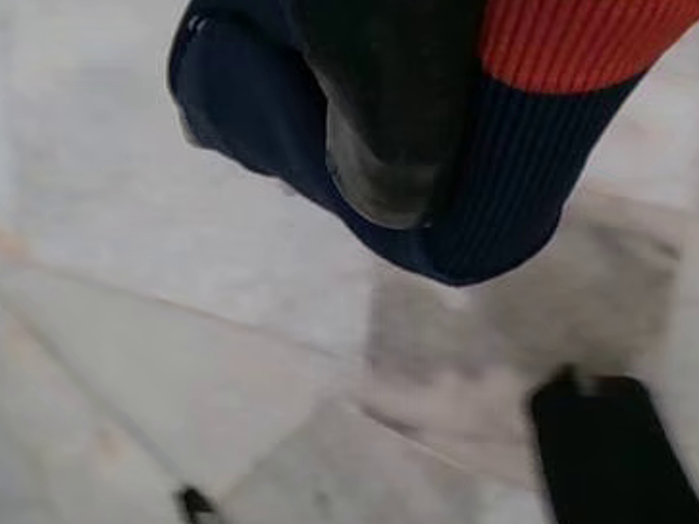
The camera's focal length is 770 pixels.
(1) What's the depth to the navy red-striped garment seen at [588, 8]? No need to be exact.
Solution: The depth is 2 inches.
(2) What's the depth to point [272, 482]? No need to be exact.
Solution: The depth is 33 inches.
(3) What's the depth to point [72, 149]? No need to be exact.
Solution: The depth is 27 inches.
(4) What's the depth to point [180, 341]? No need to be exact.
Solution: The depth is 30 inches.
